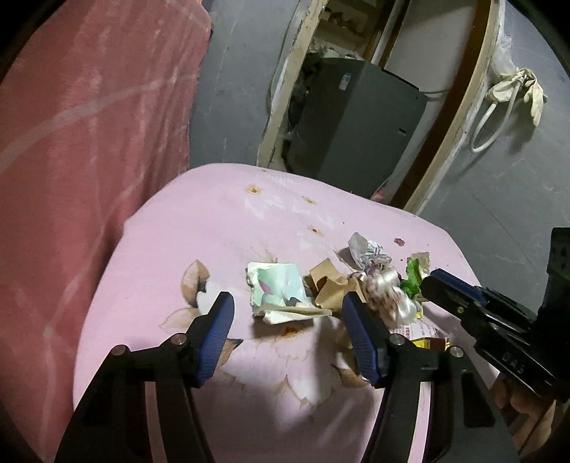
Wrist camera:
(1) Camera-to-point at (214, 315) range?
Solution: about 9.2cm
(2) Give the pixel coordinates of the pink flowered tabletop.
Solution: (213, 232)
